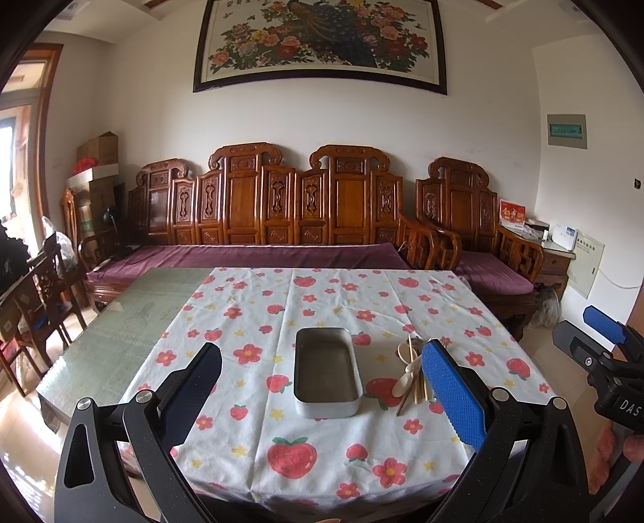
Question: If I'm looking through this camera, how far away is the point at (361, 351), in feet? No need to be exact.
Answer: The depth is 2 feet.

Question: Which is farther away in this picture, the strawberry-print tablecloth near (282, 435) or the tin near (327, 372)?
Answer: That would be the tin.

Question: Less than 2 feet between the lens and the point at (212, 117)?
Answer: No.

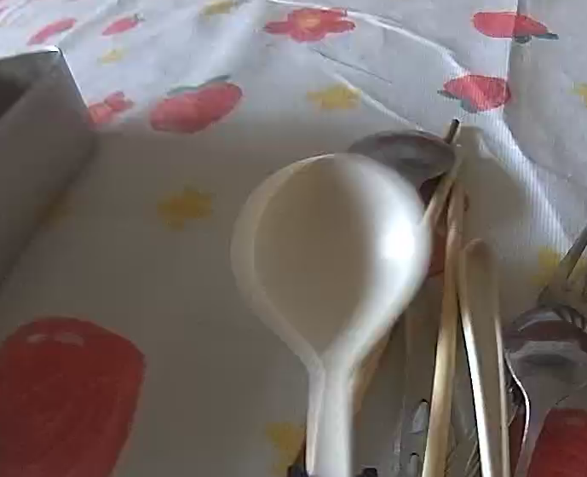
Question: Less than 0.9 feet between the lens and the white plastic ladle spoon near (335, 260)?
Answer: Yes.

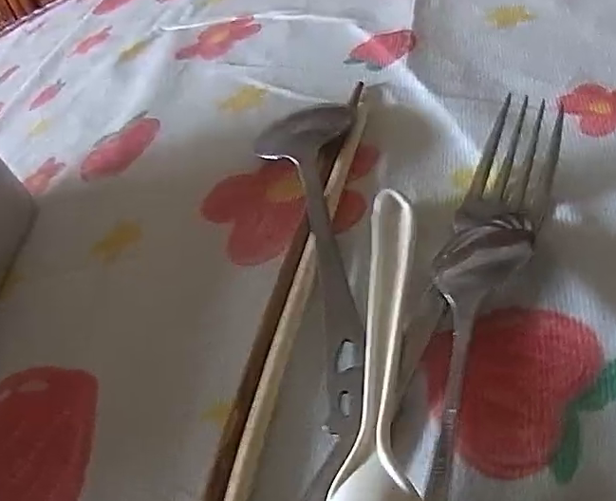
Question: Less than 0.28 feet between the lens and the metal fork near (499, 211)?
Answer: No.

